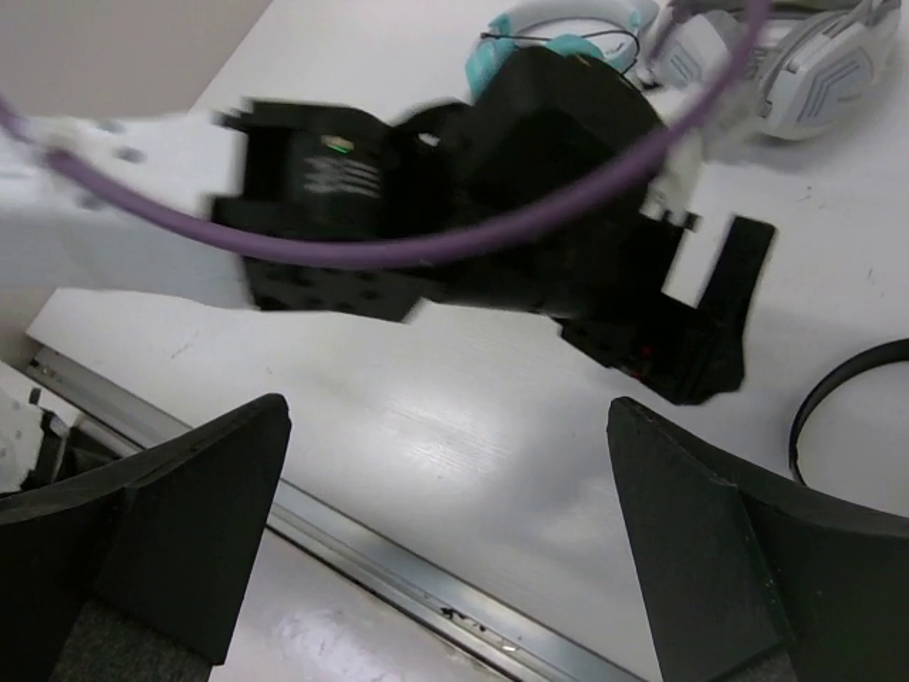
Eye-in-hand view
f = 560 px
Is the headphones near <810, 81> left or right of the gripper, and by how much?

10.4 inches right, roughly.

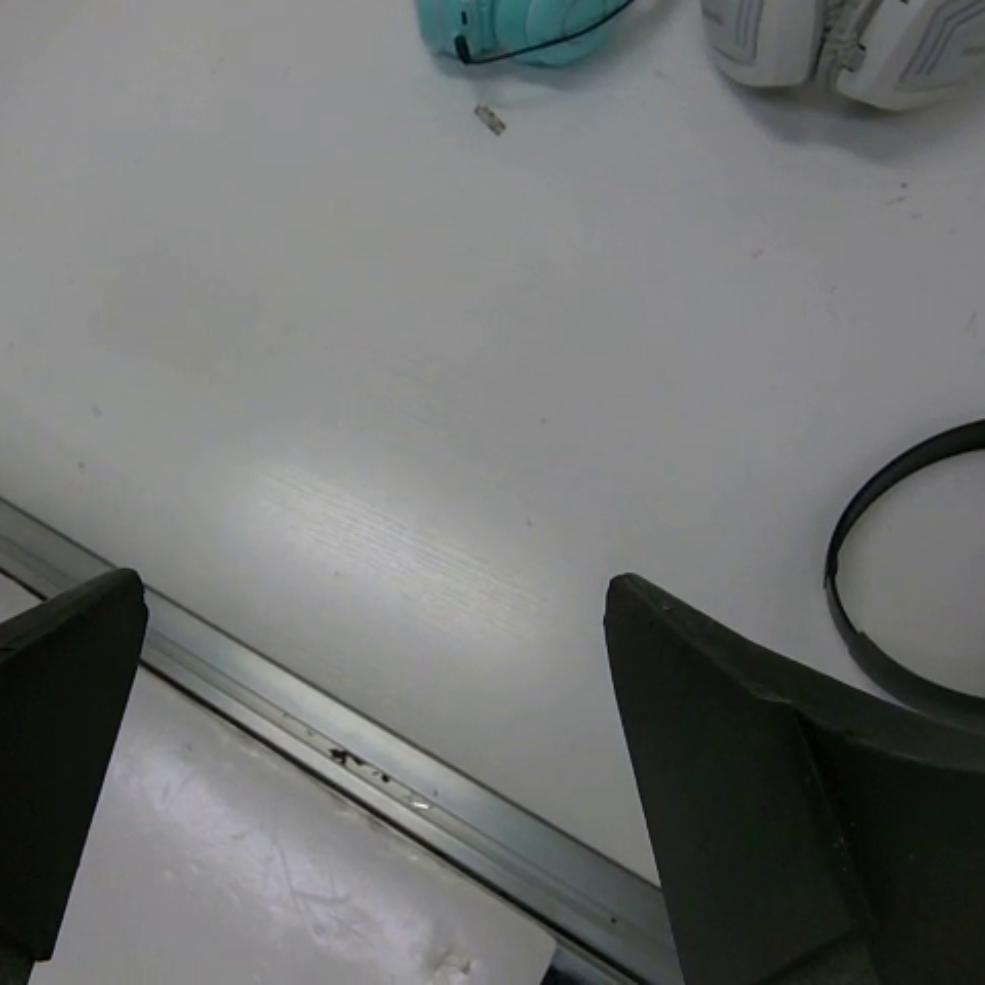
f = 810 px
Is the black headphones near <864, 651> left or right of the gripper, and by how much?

8.7 inches right, roughly.

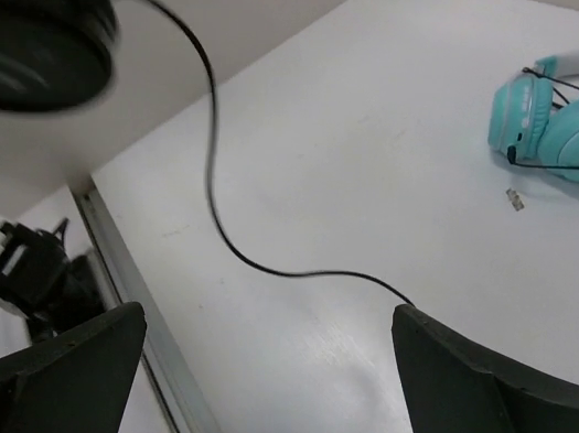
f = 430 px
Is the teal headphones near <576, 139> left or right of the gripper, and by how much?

10.8 inches right, roughly.

